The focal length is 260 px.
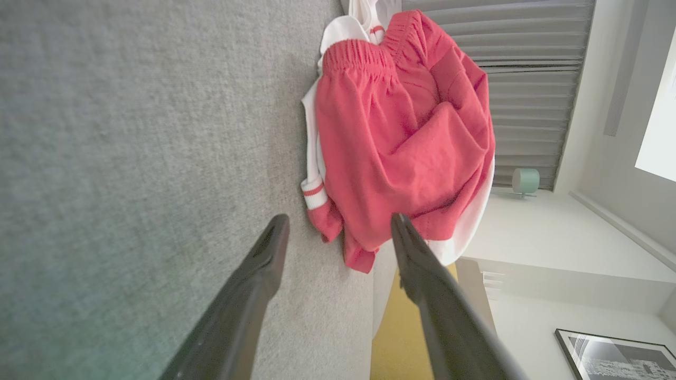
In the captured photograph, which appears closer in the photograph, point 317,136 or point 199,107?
point 199,107

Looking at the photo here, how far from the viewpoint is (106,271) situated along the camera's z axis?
80 millimetres

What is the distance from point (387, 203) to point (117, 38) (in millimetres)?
159

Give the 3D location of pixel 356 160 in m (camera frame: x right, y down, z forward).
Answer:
(0.012, -0.028, 0.173)

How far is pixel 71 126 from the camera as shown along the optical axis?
0.068 m

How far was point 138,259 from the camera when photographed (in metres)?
0.089

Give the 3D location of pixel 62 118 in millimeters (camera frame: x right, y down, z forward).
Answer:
(-74, -23, 66)

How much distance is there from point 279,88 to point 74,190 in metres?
0.118

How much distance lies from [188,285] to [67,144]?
6.7 cm

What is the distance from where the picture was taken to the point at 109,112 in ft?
0.250

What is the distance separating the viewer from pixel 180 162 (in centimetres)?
10.2

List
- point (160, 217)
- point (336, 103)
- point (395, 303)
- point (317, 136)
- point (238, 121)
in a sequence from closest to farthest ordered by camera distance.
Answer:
point (160, 217) < point (238, 121) < point (336, 103) < point (317, 136) < point (395, 303)

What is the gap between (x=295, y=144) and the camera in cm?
18.5

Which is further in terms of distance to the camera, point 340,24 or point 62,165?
point 340,24

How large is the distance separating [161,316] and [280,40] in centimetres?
15.7

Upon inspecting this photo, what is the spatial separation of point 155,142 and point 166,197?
0.020 metres

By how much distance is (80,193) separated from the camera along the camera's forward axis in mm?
73

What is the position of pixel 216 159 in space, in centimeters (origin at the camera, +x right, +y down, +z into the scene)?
(-5.7, -2.0, 11.9)

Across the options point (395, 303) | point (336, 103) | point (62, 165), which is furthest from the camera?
point (395, 303)

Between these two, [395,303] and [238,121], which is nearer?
[238,121]

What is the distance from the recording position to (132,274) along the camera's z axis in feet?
0.287

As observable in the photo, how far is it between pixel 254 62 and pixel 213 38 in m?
0.027

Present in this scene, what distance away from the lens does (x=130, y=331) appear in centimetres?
8.7
